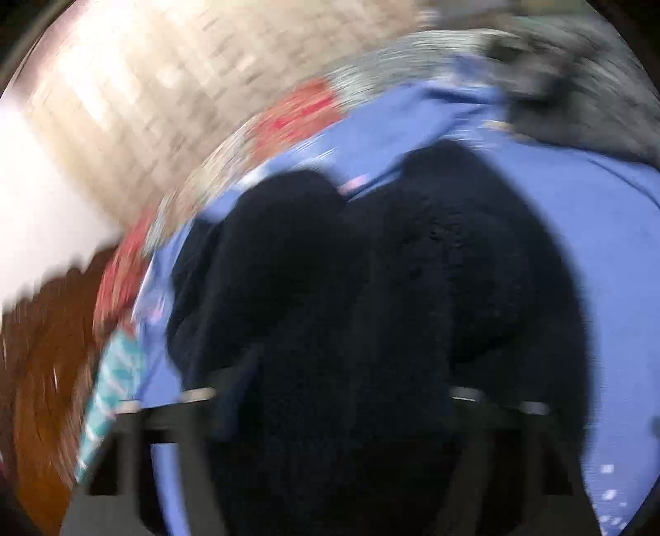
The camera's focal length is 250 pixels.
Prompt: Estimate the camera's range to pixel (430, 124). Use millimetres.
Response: 385 millimetres

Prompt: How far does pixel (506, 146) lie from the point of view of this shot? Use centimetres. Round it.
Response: 26 centimetres

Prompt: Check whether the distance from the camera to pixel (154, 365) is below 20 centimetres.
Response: No

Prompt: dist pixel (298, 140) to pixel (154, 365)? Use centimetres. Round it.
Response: 65 centimetres

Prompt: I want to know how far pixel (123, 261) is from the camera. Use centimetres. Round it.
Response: 63 centimetres

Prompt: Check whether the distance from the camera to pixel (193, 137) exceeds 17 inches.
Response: Yes

